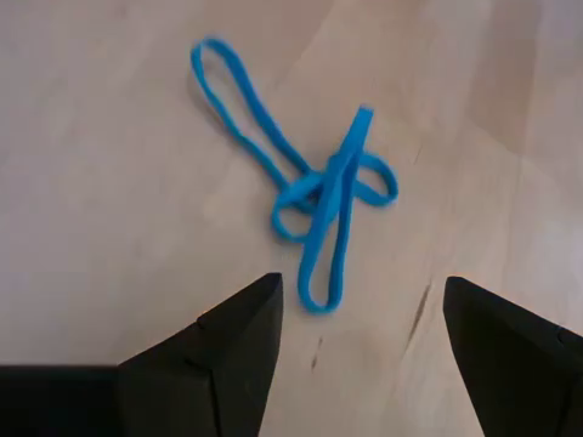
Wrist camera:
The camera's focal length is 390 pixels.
| larger camera distance pixel (309, 389) or pixel (415, 208) | Pixel (415, 208). |
| range to pixel (401, 88) | 21 centimetres. |
| range pixel (401, 88) to pixel (426, 151) | 4 centimetres. |
| pixel (435, 26) depth estimate | 24 centimetres. |
| 3D distance between pixel (415, 208) and pixel (487, 49) | 15 centimetres. |
| additional distance pixel (487, 49) beyond pixel (426, 151) | 5 centimetres. |
| viewer distance to pixel (103, 283) | 13 centimetres. |
| pixel (103, 283) to pixel (435, 26) dist | 23 centimetres. |
